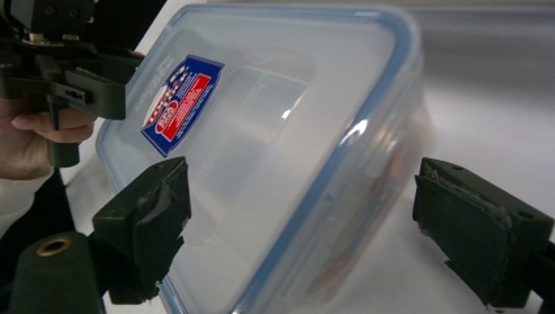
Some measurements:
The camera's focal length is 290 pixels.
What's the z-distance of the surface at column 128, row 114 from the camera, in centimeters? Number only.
18.7
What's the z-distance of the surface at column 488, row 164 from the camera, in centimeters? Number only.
11.9
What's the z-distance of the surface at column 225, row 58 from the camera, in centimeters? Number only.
14.5
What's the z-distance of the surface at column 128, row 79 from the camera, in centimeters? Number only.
24.6
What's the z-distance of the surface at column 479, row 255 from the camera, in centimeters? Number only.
6.8
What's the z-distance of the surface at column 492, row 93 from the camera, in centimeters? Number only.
12.7
